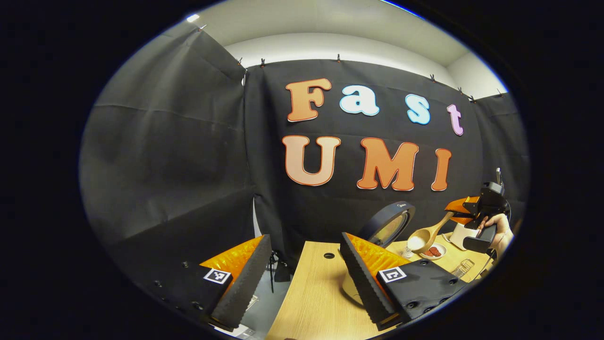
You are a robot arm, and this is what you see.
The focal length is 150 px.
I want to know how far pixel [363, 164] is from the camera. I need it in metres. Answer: about 0.77 m
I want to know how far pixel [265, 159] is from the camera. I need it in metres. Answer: about 0.91 m
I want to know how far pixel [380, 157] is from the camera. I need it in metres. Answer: about 0.74 m
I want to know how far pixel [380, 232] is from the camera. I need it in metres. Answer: about 0.37 m
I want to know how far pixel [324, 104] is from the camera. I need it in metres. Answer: about 0.78 m
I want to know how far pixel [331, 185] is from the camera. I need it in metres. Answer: about 0.83 m
